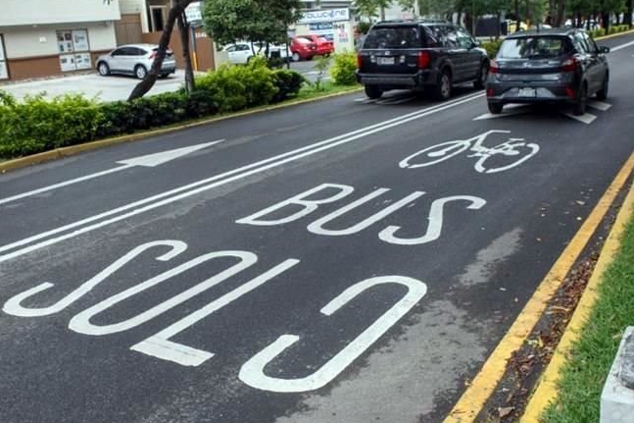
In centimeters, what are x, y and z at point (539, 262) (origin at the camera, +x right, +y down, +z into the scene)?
(184, 42, 588)

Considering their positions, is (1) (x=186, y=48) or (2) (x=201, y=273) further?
(1) (x=186, y=48)

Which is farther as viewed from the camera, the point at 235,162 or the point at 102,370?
the point at 235,162

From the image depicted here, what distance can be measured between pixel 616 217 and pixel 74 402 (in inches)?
200

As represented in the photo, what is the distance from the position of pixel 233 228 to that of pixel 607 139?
6.71m

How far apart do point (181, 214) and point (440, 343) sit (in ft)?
13.2

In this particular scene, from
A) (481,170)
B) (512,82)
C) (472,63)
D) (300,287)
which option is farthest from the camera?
(472,63)

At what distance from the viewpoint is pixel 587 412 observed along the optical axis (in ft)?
11.0

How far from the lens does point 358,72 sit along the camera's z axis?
17898 millimetres

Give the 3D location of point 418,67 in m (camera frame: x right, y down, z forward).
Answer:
(2.41, -3.41, 16.72)

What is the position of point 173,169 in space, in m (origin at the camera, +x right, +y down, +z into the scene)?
(-2.09, -0.62, 10.33)

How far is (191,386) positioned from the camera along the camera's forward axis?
13.4 ft

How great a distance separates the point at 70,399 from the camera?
397cm

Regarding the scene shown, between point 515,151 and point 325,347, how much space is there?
22.1 feet

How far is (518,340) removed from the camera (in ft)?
14.8

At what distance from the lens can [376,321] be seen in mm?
4871

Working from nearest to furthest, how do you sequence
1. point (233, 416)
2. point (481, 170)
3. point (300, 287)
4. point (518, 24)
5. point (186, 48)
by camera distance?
point (233, 416) → point (300, 287) → point (481, 170) → point (186, 48) → point (518, 24)

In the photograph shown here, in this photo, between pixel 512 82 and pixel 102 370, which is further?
pixel 512 82

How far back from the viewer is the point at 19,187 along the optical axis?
9.75 meters

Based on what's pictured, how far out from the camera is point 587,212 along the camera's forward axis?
7.21m

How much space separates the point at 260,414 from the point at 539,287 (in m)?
2.58

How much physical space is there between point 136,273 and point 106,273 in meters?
0.27

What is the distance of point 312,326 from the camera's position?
15.7ft
